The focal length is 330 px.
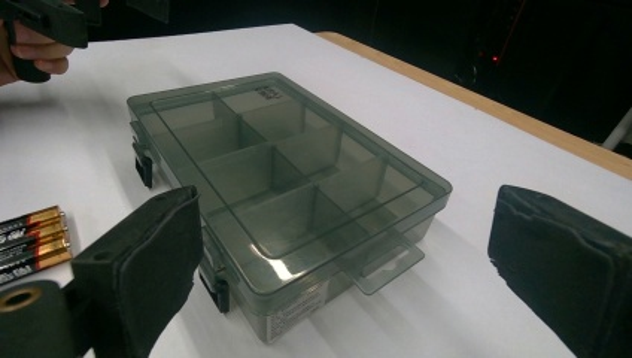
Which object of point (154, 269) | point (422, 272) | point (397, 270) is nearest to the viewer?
point (154, 269)

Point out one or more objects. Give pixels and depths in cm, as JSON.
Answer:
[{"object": "box", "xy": [283, 179], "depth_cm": 21.8}, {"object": "batteries", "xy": [29, 236], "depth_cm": 17.8}]

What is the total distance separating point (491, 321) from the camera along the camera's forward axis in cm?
17.9

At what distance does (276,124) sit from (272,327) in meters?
0.17

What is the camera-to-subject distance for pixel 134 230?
0.214 feet

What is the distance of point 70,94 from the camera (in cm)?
33.0

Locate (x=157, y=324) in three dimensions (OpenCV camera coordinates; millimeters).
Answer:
(-33, 30, 66)

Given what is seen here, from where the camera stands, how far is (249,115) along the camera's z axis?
0.25 meters

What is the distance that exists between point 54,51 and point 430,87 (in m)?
0.45

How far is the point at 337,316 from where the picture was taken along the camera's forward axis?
173 millimetres

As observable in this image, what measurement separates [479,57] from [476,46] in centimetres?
5.8

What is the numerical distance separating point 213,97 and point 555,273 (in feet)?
0.86

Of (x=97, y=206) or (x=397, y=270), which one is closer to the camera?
(x=397, y=270)

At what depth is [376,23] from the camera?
1.49 m

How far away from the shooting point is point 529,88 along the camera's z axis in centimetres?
145.2

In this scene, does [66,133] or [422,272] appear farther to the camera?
[66,133]

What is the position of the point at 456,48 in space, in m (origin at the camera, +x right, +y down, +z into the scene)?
(0.629, -0.580, 1.433)

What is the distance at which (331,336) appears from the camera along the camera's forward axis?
16.4cm
